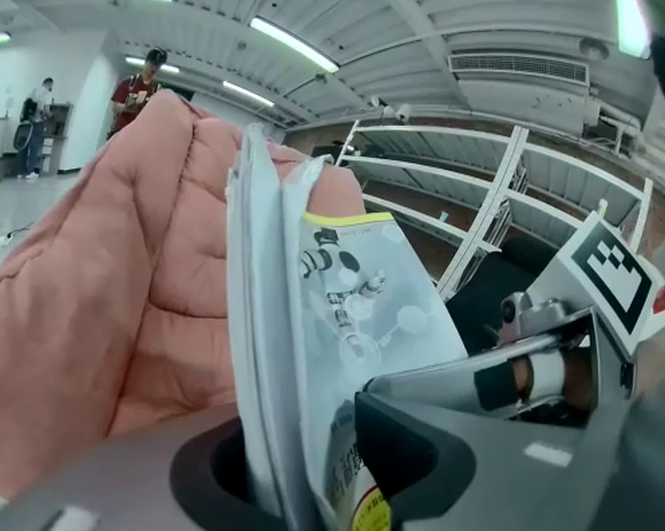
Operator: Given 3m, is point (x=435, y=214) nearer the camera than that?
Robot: yep
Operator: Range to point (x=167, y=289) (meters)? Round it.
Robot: 0.32m, roughly.
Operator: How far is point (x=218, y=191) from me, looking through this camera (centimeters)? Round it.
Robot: About 45cm from the camera.
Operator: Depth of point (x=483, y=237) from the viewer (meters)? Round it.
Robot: I'd say 1.28m.
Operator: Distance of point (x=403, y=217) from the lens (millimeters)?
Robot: Point (x=403, y=217) sits about 2277mm away.
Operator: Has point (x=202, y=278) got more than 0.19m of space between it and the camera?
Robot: yep
